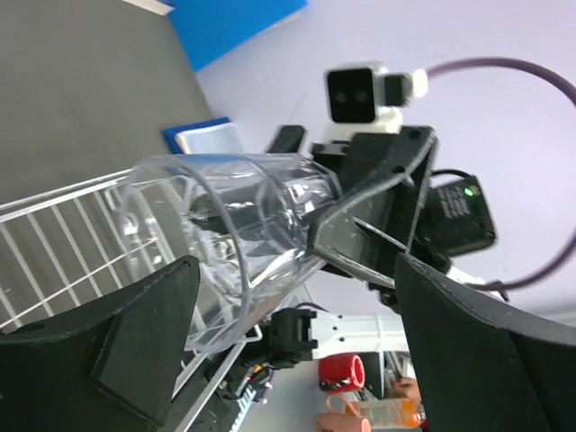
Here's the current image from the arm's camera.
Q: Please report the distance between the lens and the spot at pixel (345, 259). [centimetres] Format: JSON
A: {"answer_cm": 16.8}
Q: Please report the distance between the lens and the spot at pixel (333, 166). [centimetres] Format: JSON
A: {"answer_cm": 26.4}
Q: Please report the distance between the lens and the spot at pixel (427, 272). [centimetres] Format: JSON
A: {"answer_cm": 11.6}
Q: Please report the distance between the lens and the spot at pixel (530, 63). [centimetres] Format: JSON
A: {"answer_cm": 61.4}
